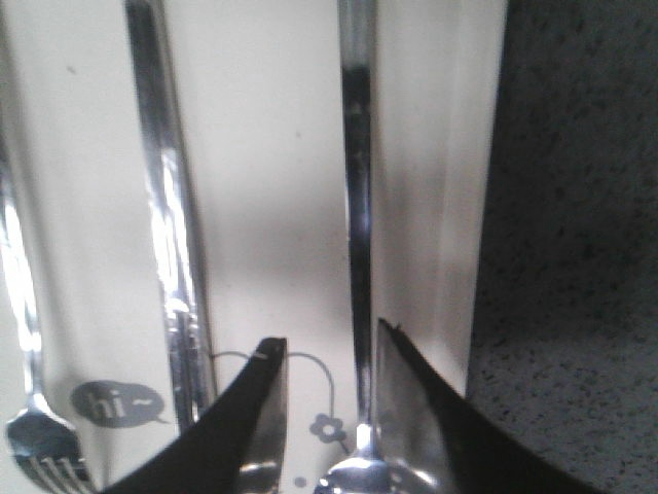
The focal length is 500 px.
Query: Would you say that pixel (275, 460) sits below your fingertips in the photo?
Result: Yes.
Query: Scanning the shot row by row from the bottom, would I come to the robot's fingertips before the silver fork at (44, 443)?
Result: No.
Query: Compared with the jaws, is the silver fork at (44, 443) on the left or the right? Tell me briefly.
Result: For the silver fork at (44, 443), it's left.
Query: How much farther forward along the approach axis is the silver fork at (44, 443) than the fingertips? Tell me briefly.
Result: Close to 1.1 inches.
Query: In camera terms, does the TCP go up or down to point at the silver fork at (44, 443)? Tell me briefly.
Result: I'd say down.
